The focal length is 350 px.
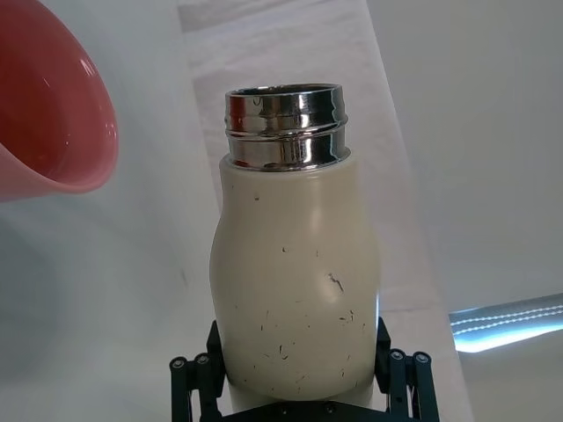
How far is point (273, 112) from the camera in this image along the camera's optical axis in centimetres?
10.5

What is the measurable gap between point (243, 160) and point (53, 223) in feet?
0.503

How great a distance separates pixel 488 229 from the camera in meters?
0.681

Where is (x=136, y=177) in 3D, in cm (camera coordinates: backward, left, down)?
(-31.1, 13.3, -3.6)

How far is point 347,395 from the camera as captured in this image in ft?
0.463

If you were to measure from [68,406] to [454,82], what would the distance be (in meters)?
0.742

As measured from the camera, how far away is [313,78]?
0.554 m

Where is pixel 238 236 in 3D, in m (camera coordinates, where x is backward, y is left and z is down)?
(-0.122, 0.016, 0.007)

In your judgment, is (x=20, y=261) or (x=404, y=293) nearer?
(x=20, y=261)

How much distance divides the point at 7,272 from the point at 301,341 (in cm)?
15.0

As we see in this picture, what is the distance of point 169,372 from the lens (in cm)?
28.7

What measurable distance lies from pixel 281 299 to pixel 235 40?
0.562m

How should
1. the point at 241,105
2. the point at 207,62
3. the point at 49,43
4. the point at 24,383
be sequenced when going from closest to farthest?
the point at 241,105, the point at 49,43, the point at 24,383, the point at 207,62

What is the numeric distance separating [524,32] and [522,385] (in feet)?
2.274

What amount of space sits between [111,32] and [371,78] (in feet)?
1.231

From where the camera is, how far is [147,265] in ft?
0.960

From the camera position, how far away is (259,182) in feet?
0.367

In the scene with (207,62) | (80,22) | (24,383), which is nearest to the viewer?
(24,383)

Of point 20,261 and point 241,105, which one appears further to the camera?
point 20,261

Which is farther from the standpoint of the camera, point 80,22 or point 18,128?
point 80,22

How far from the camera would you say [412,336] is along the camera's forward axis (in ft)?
1.729

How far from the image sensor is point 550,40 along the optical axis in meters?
0.635

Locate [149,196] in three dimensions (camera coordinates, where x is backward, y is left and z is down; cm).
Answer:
(-32.4, 12.7, -1.9)
